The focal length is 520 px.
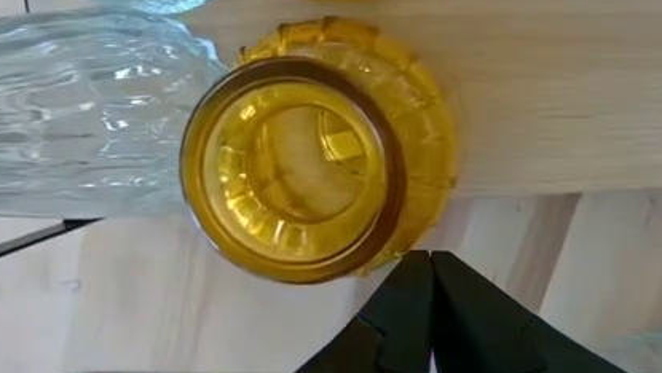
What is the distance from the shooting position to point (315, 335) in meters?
0.256

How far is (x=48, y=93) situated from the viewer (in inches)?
5.15

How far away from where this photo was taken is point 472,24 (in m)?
0.175

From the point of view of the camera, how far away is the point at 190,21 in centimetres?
19.4

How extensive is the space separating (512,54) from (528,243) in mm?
93

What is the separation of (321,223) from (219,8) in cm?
10.5

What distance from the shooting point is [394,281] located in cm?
8.7

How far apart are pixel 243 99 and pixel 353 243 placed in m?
0.041

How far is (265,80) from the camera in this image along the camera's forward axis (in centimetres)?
11.8

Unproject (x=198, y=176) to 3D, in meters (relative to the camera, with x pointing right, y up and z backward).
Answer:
(-0.030, 0.002, -0.124)

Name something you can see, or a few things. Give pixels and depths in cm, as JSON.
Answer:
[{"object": "amber vase", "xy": [313, 172], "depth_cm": 13.1}]

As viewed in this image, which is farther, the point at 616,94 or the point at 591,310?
the point at 591,310

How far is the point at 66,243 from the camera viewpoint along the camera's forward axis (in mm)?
273

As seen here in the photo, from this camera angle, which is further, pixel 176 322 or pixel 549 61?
pixel 176 322

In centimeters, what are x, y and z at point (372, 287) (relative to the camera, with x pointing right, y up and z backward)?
(2.0, -4.8, -24.6)

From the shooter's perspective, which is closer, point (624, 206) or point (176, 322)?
point (624, 206)

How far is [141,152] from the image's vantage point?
0.150 m

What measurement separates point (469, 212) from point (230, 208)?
0.136 meters
